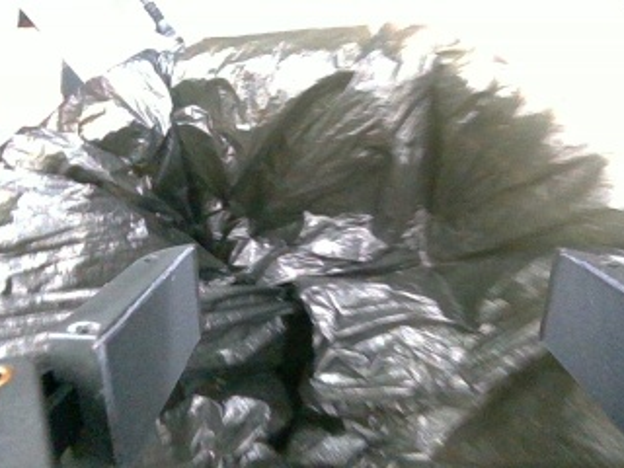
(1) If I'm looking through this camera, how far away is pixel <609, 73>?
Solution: 39.8 cm
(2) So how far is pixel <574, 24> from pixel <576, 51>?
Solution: 3.8 cm
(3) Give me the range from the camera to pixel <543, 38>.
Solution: 41.2 cm
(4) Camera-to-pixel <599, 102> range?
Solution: 38.5 cm
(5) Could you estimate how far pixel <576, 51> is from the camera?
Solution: 40.7 cm
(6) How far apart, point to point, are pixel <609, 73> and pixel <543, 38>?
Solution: 7.2 cm
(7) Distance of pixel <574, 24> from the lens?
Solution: 42.1 cm
